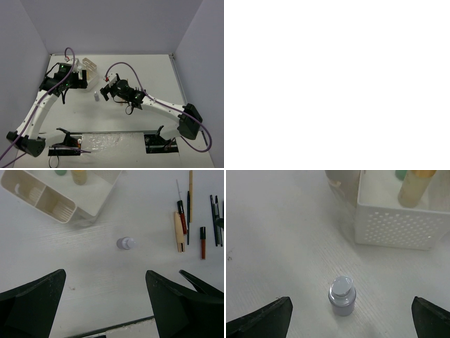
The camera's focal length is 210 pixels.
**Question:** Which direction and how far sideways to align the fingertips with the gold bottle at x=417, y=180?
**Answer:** Roughly 0.089 m to the right.

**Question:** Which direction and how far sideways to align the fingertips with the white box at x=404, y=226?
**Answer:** Roughly 0.067 m to the right.

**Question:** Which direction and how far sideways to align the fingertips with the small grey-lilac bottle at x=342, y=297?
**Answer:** Roughly 0.008 m to the left.

